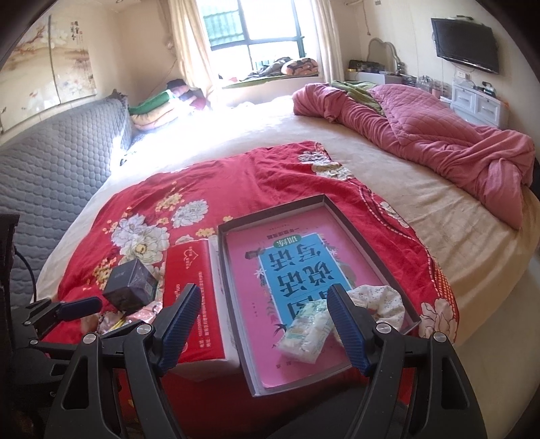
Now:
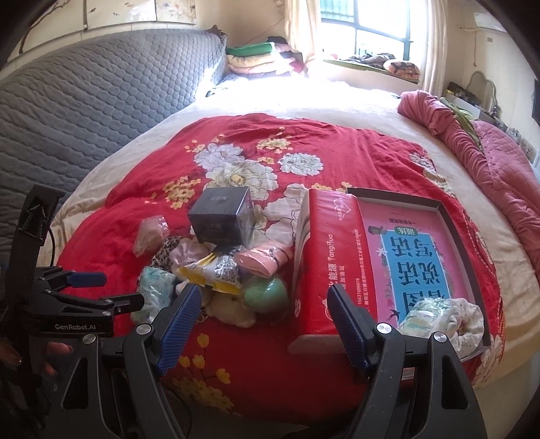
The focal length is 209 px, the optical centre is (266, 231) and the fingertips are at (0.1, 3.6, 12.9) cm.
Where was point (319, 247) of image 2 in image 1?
[169, 298]
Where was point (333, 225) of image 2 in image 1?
[181, 275]
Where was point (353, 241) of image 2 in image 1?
[198, 283]
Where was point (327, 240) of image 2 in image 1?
[175, 290]
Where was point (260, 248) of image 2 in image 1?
[148, 307]
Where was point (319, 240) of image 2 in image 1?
[168, 293]
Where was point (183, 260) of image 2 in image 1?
[108, 330]
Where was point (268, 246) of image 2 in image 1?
[155, 303]
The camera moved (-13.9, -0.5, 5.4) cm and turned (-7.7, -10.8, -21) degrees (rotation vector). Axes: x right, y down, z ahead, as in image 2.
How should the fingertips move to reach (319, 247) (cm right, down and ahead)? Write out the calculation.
Match in image 1: (169, 298)
Lens distortion: too large to triangulate
Estimated depth: about 19.6 cm
Right of the camera: about 5.2 cm
Down from the camera: about 1.6 cm
Offset = (right, down, depth) - fingertips = (5.2, 1.6, 19.6) - (0.1, 3.6, 12.9) = (5.1, -2.0, 6.7) cm
Would closing now pinch that exact spot? no
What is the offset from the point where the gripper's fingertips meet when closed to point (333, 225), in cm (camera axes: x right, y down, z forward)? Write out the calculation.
Match in image 1: (181, 275)
Lens distortion: too large to triangulate
Estimated depth: about 21.5 cm
Right of the camera: about 7.2 cm
Down from the camera: about -0.7 cm
Offset = (right, down, depth) - fingertips = (7.2, -0.7, 21.5) - (0.1, 3.6, 12.9) = (7.1, -4.3, 8.6) cm
Would closing now pinch that exact spot? no
